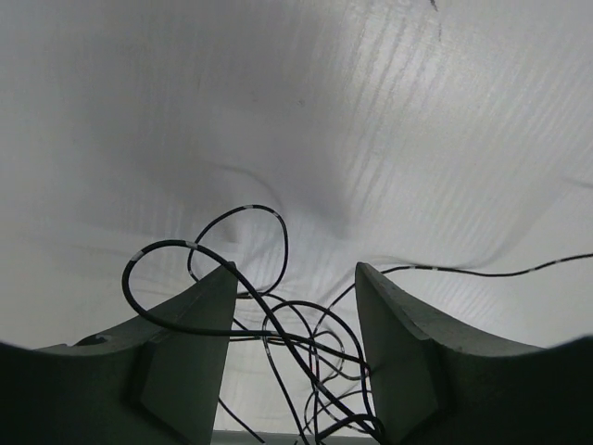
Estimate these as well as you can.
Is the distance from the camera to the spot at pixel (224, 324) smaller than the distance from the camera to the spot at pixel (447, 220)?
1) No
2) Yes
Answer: 2)
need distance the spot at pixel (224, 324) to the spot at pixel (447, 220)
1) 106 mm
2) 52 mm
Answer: 1)
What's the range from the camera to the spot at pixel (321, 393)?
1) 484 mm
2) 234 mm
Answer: 2)
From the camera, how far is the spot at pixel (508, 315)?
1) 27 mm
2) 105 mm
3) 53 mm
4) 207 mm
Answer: 4)
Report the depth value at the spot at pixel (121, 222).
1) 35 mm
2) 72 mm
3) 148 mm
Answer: 3)
